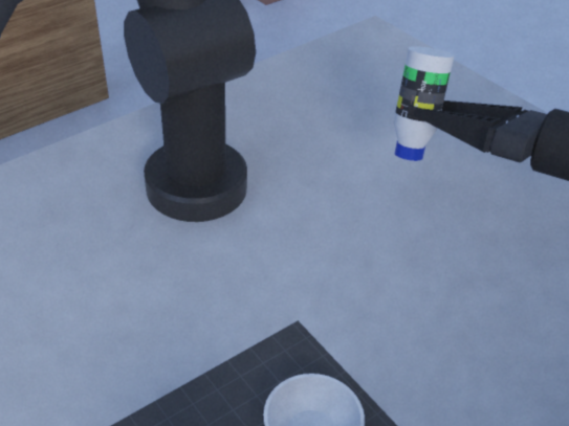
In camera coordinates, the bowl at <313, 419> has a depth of 61.5cm.
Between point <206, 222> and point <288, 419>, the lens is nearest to point <288, 419>.
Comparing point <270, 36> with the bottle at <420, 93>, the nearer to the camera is the bottle at <420, 93>.
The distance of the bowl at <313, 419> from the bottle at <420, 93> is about 32.4cm.
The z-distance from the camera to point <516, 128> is 64.0cm.
